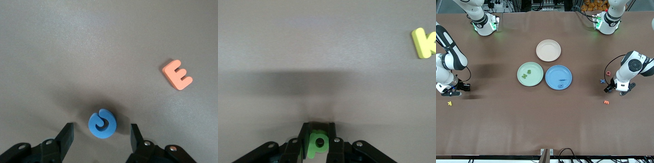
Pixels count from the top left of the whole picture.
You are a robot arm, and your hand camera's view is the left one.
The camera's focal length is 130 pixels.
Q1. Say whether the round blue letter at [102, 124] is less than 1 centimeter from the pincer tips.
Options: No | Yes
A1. No

